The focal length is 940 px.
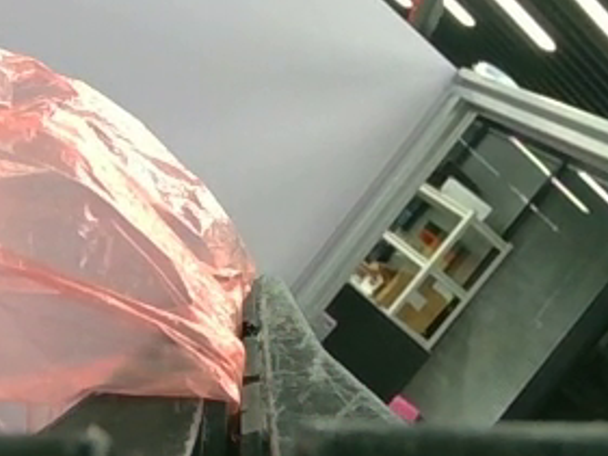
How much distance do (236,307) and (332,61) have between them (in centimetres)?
79.1

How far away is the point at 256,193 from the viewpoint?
35.64 inches

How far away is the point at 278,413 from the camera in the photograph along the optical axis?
0.086 m

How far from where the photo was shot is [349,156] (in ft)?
3.062

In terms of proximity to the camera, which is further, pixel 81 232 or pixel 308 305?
pixel 308 305

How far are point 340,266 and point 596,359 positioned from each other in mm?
4639

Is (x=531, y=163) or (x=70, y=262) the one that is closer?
(x=70, y=262)

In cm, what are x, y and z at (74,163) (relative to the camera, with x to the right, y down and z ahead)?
(-3.1, -0.9, 12.6)

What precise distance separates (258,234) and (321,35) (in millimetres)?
202

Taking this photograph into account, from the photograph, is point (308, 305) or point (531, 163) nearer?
point (308, 305)

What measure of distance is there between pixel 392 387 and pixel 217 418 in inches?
41.00

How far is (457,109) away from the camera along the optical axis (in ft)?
3.063

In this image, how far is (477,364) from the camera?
5672 mm

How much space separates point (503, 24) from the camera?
4.450 metres

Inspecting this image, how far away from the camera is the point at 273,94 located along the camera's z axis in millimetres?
880

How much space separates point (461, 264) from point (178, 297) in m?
5.757

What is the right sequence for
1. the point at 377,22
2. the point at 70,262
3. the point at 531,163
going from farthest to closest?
1. the point at 531,163
2. the point at 377,22
3. the point at 70,262

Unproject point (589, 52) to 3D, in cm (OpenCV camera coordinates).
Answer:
(132.3, -81.9, 438.4)

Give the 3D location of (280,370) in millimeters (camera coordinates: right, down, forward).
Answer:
(-3, 15, 98)

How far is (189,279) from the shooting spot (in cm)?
12.0

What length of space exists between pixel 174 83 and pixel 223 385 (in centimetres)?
76.7

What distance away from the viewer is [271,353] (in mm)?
103

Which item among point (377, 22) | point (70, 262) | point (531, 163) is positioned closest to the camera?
point (70, 262)
